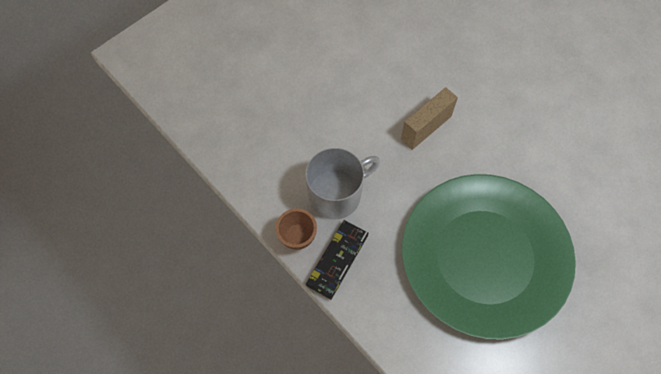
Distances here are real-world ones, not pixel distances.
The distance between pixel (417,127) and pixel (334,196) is 6 in.
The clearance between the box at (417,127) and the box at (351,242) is 6 in.
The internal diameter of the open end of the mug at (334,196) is 3 in.
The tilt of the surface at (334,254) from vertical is 90°.
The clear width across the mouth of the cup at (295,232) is 2 in.
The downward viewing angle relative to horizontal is 66°.
